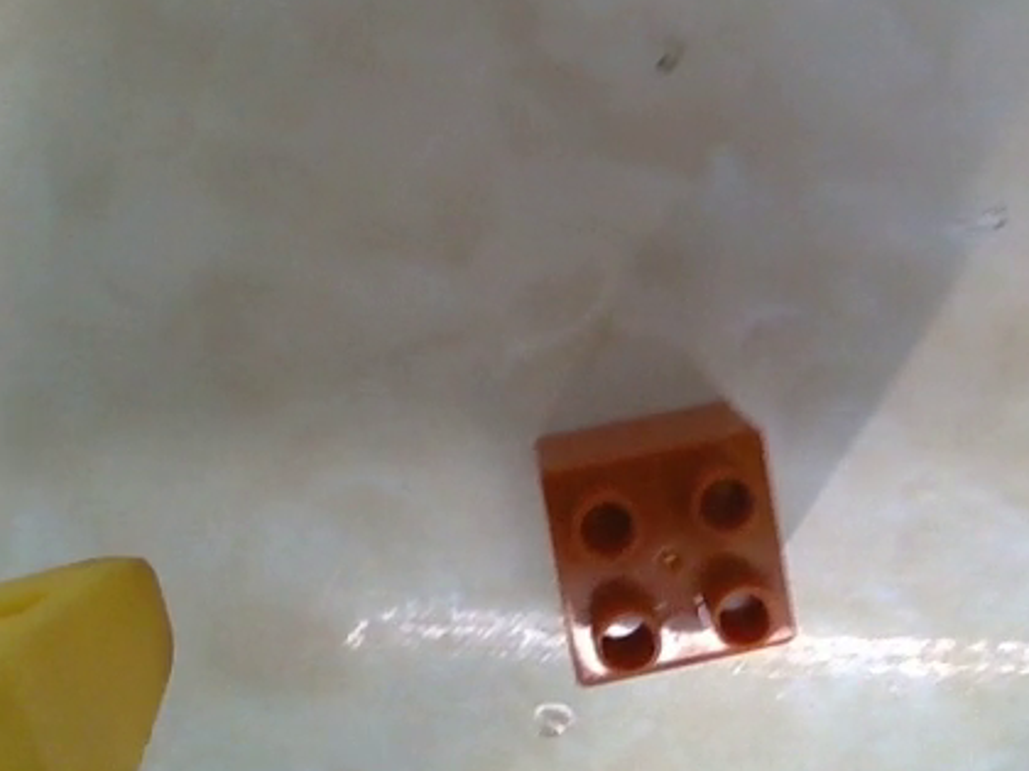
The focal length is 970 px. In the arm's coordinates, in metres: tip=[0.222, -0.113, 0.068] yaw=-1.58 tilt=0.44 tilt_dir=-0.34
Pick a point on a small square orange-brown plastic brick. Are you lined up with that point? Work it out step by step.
Small square orange-brown plastic brick: pixel (657, 500)
Where the gripper would land: (572, 505)
Gap right in the picture ≈ 0.011 m
Gap up in the picture ≈ 0.000 m
Picture right, in the arm's axes = (cos(yaw), sin(yaw)) = (cos(-1.58), sin(-1.58)) = (-0.009, -1.000)
Picture up, in the arm's axes = (-sin(yaw), cos(yaw)) = (1.000, -0.009)
Move = gap right × picture right + gap up × picture up = 0.011 × (-0.009, -1.000) + 0.000 × (1.000, -0.009) = (0.000, -0.011) m
Goal = tip + move = (0.222, -0.113) + (0.000, -0.011) = (0.222, -0.124) m
Distance to move = √(0.000² + (-0.011)²) = 0.011 m
Lined up (within 0.02 m)? 0.011 < 0.02, so yes
